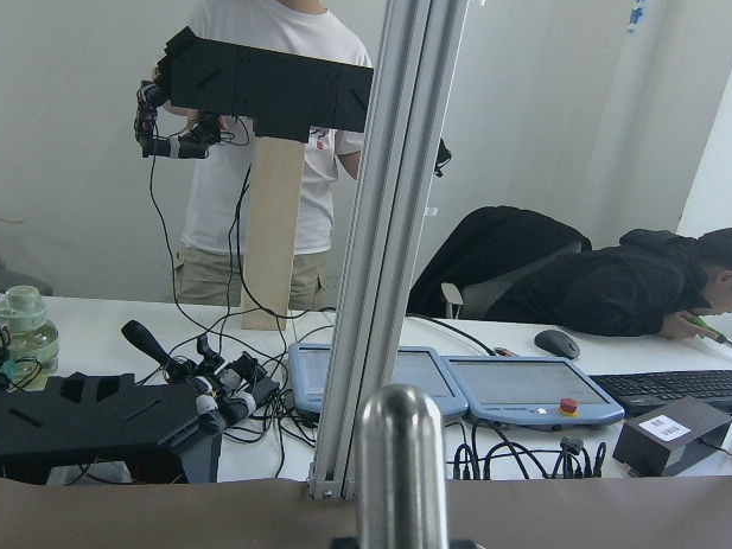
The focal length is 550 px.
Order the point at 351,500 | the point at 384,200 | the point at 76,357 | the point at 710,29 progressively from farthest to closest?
the point at 710,29
the point at 76,357
the point at 351,500
the point at 384,200

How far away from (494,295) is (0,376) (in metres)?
1.559

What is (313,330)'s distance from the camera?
46.99 inches

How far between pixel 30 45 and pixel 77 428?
6.275 feet

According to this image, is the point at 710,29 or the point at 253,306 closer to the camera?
the point at 253,306

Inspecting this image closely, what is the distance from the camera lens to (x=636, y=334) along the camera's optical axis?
143.9cm

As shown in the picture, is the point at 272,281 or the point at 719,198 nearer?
the point at 272,281

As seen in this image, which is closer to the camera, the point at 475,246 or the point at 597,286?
the point at 597,286

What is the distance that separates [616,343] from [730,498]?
0.714m

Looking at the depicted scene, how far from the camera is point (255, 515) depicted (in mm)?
547

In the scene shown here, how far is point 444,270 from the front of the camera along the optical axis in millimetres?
2029

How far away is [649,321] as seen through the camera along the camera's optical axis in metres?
1.437

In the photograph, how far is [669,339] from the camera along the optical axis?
1.454m

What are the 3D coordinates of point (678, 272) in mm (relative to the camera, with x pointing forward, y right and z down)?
(1441, 814, -6)

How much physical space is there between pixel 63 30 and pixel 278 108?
1456mm

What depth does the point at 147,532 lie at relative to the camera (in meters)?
0.510

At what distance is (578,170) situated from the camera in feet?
8.054

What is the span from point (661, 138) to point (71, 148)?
2268 mm

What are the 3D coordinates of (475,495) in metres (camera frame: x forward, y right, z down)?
(0.628, 0.124, 0.251)

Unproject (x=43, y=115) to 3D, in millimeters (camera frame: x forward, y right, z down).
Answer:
(2064, -1210, -597)

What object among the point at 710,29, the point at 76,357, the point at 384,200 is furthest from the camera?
the point at 710,29

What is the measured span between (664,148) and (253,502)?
211.6 cm

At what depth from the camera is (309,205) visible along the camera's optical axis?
146.4cm
